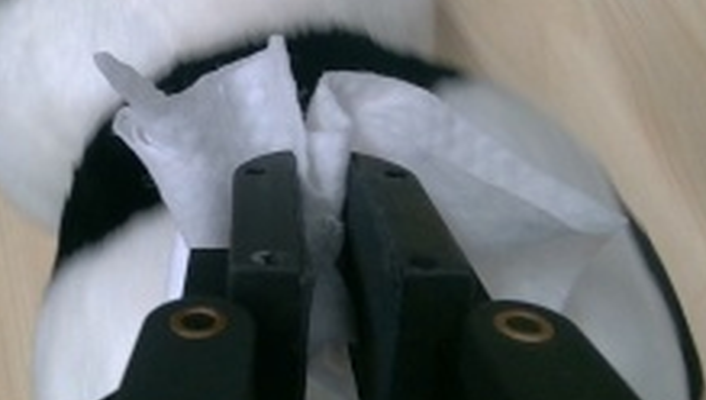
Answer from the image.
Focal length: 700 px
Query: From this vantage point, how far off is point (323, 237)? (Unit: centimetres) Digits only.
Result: 10
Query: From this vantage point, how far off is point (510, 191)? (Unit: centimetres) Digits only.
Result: 11
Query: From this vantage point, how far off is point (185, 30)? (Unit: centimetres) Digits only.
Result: 15
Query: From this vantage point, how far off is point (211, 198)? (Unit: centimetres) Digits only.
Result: 10
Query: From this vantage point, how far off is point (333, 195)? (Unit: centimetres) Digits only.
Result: 10
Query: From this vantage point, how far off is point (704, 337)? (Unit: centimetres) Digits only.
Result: 23
